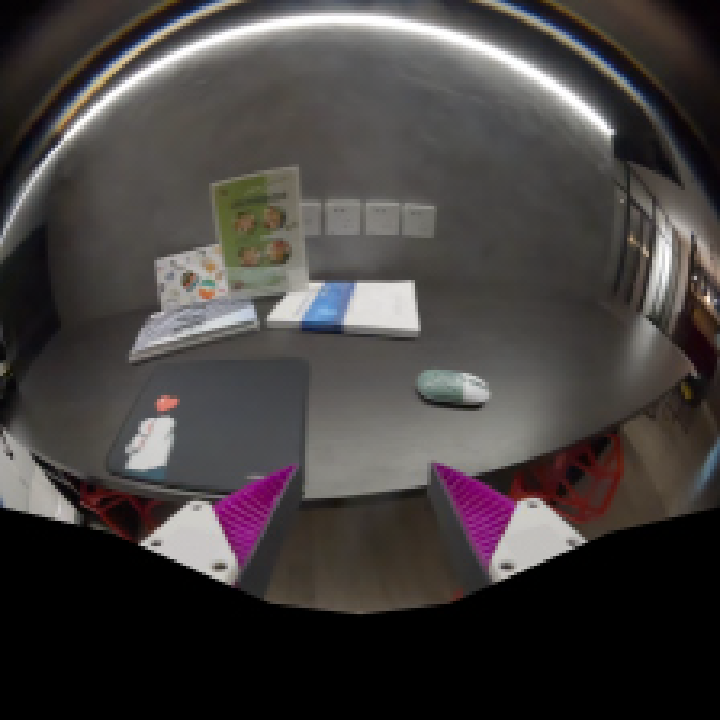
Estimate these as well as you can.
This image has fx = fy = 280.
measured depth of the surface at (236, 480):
10.3 in
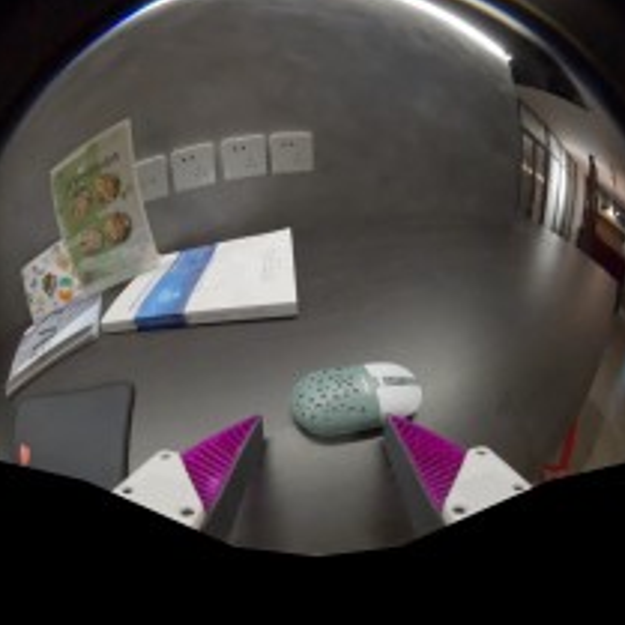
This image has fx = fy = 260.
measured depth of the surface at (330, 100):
16.6 in
